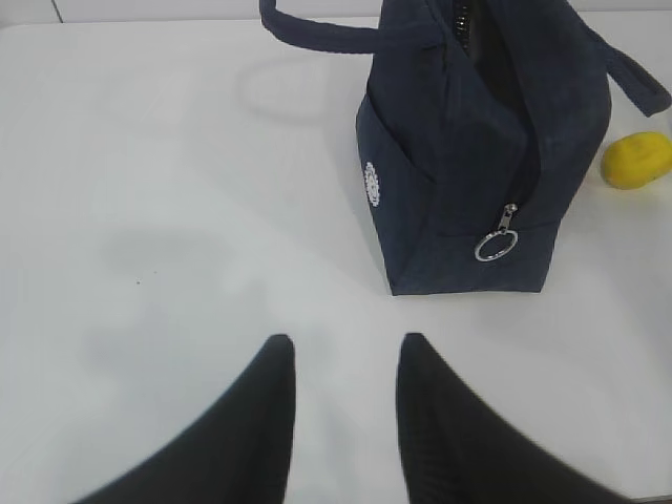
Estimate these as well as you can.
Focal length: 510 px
The estimated distance from the lunch bag at [473, 159] to point [175, 355] is 0.254 meters.
The lunch bag at [473, 159] sits 0.313 meters from the camera.
Point [607, 176] and point [515, 483] are 0.497 meters apart.
Seen from the camera, point [508, 216] lies at a depth of 0.343 meters.
Looking through the camera, point [114, 30] is about 0.616 meters away.
